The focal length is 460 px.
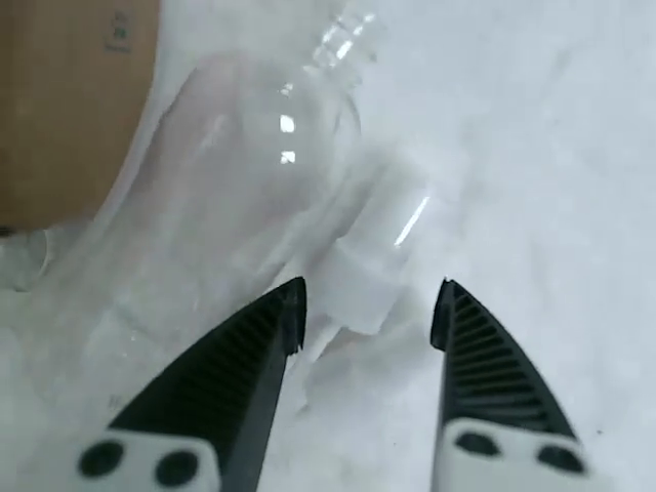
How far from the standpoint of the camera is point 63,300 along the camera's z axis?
0.476 feet

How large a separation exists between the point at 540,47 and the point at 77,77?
0.356ft

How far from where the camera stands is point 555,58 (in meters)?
0.120

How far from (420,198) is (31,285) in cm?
12.2

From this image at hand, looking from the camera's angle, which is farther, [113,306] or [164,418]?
[113,306]

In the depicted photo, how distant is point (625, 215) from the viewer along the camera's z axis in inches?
5.16

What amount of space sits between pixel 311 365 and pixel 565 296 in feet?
0.267

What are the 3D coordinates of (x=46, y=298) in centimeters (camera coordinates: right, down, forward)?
(-9.1, 1.6, 14.5)

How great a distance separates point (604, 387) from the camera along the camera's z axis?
0.145m

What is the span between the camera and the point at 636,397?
0.479 ft

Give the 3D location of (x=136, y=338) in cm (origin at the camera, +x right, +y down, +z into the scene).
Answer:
(-6.4, 3.0, 14.8)

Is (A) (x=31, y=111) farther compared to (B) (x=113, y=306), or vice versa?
(B) (x=113, y=306)

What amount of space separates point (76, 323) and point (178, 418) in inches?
3.19

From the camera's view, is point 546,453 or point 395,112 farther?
point 395,112

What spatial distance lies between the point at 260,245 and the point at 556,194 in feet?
0.282

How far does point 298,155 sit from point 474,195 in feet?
0.166

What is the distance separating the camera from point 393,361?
150mm

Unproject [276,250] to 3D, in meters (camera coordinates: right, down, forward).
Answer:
(-0.019, 0.001, 0.140)

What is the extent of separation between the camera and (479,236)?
0.134 m

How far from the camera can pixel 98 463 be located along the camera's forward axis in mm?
74

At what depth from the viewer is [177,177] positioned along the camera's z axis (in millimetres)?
133
